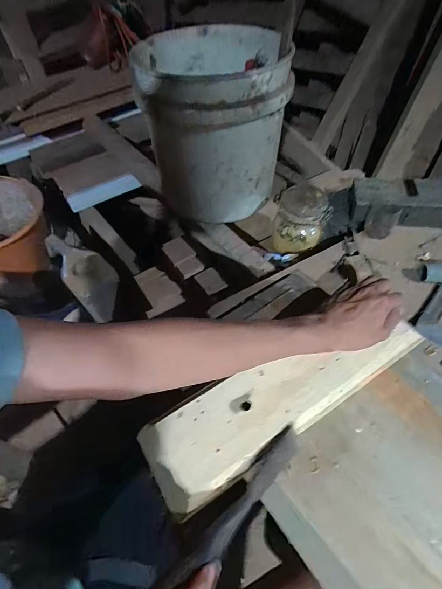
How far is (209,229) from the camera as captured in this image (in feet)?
2.42

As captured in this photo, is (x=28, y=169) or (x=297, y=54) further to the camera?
(x=28, y=169)

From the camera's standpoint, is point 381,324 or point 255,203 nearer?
point 381,324

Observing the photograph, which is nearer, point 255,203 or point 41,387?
point 41,387

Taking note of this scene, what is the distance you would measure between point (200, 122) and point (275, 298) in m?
0.31

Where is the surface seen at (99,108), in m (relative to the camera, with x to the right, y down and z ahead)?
(-0.424, -0.649, 1.155)

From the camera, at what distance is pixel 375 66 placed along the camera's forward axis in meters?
0.89

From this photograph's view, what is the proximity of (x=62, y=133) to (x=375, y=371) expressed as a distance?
124.1 centimetres

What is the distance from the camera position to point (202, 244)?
75.2 centimetres

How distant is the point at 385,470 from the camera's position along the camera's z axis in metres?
0.36

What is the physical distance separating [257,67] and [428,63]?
0.54 m

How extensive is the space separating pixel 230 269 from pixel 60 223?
777mm

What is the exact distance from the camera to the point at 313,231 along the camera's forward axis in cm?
66.7

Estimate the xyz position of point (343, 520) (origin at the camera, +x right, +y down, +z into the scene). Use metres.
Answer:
(0.127, 0.234, 0.338)

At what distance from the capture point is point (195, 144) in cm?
57.4

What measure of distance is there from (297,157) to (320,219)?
0.54 metres

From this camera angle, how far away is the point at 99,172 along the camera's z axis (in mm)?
1258

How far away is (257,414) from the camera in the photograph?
382 millimetres

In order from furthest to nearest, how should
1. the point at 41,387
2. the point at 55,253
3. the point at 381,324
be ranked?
1. the point at 55,253
2. the point at 381,324
3. the point at 41,387

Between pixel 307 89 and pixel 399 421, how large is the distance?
1227mm

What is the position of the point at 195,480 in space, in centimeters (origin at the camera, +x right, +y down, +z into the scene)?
(-2.6, 19.5, 34.2)

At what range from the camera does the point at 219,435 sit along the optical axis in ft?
1.21

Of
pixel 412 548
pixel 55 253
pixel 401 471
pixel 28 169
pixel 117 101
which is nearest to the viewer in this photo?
pixel 412 548
